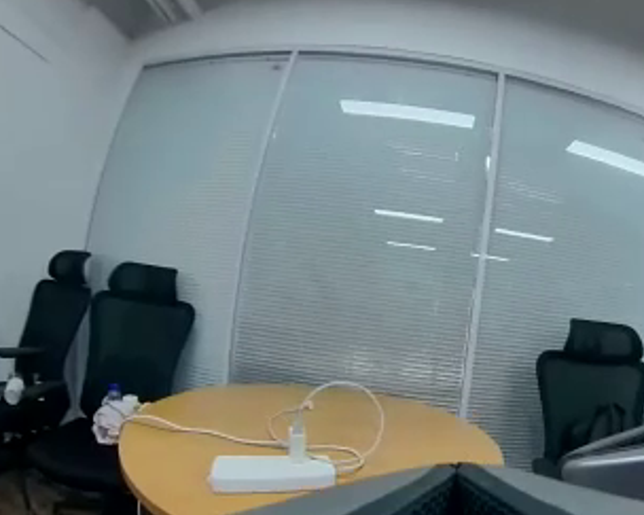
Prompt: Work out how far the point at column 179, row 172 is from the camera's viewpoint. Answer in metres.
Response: 1.73 m

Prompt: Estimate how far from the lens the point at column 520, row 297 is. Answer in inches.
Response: 45 in

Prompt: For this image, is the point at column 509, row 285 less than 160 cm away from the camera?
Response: yep

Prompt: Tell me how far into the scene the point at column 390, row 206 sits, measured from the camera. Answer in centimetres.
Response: 138 cm

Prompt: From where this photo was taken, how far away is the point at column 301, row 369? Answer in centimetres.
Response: 137 cm

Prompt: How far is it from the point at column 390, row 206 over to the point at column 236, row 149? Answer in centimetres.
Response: 83 cm

